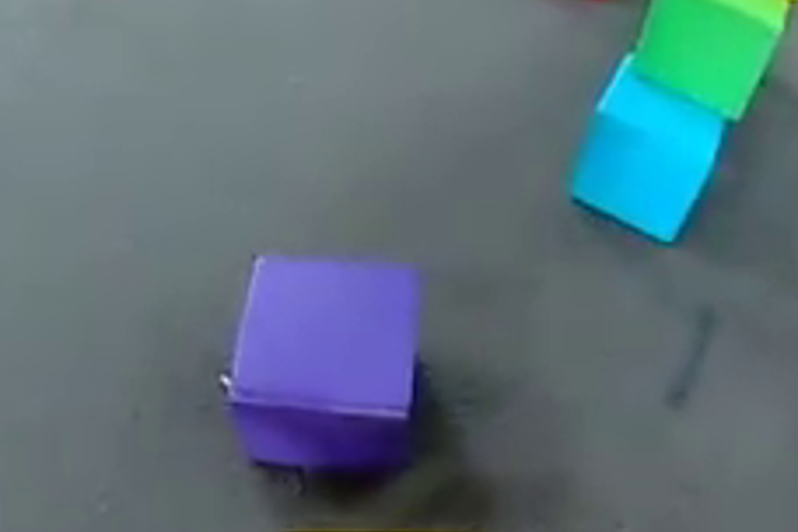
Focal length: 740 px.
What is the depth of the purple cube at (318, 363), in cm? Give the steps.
Physical size ~ 3.0 cm
Edge pixels: (237, 359), (416, 369)
Size in pixels = sqrt((416 - 237)**2 + (369 - 359)**2) = 179 px
Depth = focal length * physical size / size in pixels = 740 * 3.0 / 179 = 12.4 cm
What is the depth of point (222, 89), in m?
0.200
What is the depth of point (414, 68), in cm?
20.8
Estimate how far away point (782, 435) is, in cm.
14.9
